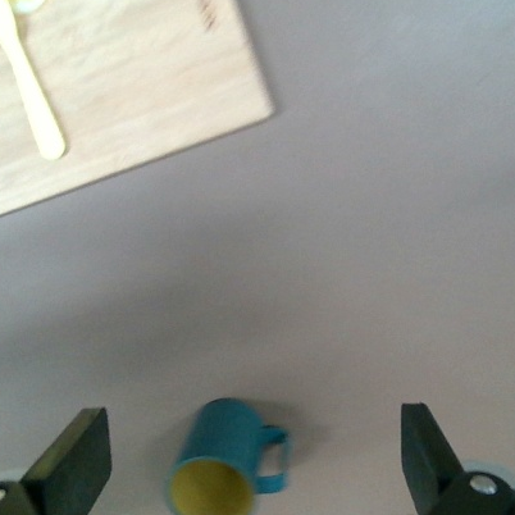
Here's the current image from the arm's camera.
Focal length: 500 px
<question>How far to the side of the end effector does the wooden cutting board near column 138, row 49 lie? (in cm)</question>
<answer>left: 11.6</answer>
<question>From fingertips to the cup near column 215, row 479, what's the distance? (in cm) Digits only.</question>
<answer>35.3</answer>
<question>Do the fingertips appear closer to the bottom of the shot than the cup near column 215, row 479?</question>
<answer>no</answer>
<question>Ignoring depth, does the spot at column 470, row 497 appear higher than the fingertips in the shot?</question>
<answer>no</answer>
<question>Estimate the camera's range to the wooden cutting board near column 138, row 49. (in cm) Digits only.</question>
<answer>41.9</answer>
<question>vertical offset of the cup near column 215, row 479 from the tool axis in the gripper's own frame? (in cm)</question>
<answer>down: 20.8</answer>
